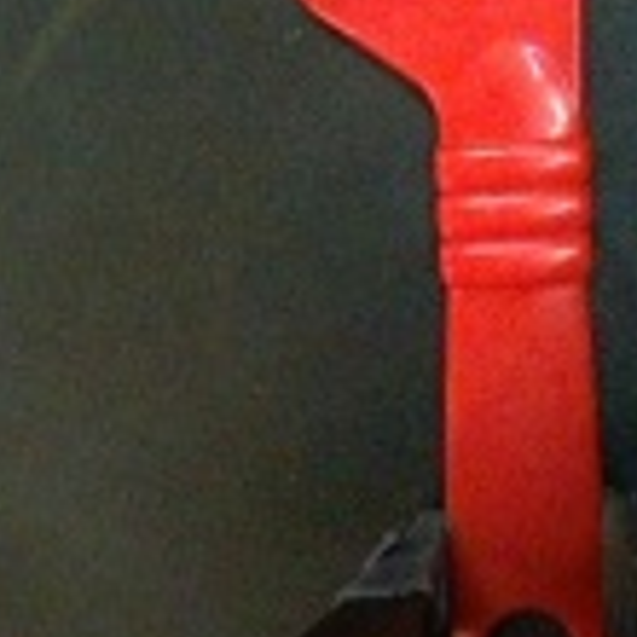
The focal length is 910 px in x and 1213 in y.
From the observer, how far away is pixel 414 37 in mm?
128

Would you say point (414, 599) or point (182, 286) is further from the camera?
point (182, 286)

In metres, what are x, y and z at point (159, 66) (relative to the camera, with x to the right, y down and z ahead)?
(-0.022, -0.026, 0.136)

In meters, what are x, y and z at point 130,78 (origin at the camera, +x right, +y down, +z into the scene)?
(-0.026, -0.025, 0.137)

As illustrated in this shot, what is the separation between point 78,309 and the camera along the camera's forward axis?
145mm

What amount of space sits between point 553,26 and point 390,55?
2.2cm

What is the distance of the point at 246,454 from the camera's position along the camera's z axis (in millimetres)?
145

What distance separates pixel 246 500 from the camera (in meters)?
0.146

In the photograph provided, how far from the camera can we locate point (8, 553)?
0.154 metres

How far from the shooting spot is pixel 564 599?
5.11 inches

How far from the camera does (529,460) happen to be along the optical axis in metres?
0.129

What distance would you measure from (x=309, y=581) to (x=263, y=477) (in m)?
0.015

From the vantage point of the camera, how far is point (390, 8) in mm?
128

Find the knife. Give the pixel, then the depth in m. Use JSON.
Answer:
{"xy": [489, 118], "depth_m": 0.127}

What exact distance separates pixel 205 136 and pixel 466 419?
0.048 m

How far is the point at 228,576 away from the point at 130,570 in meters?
0.016
